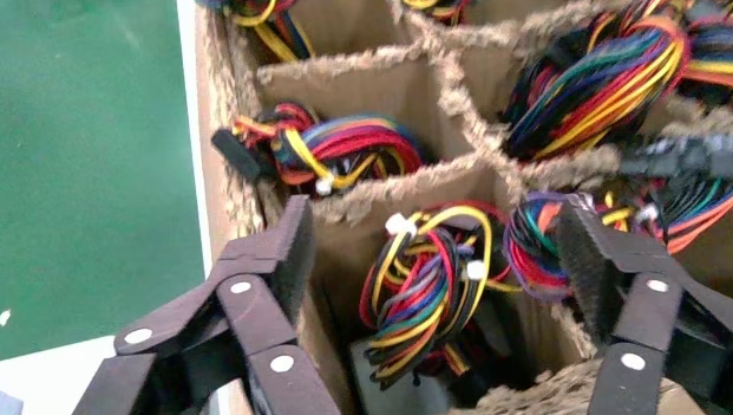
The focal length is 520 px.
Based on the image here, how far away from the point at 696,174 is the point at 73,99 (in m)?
1.60

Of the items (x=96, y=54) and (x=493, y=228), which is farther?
(x=96, y=54)

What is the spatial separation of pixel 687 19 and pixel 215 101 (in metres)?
0.21

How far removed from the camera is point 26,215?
128.8 centimetres

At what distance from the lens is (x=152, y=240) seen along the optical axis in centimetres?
121.3

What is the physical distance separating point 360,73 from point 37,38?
1741 mm

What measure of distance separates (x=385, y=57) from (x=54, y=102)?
151.0 cm

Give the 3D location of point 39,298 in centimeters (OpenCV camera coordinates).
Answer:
(-71.3, 19.8, 117.5)

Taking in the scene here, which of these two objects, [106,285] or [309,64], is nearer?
[309,64]

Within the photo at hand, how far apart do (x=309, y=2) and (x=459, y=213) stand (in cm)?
15.8

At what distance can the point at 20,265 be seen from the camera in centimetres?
122.1

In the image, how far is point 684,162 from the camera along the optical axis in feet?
0.63

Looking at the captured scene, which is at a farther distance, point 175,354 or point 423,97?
point 423,97

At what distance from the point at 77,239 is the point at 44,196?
6.75 inches

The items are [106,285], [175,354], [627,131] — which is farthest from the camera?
[106,285]

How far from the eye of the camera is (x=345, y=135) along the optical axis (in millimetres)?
219

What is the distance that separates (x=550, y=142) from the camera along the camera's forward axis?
0.21m

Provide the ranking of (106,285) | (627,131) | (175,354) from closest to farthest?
1. (175,354)
2. (627,131)
3. (106,285)

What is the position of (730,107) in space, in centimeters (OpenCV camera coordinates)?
(16.1, -4.4, 21.5)

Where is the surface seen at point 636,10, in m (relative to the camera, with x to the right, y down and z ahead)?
(0.117, -0.085, 0.212)

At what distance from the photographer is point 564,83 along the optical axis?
204 mm

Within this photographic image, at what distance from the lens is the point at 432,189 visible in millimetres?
221

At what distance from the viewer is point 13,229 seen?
4.172 ft
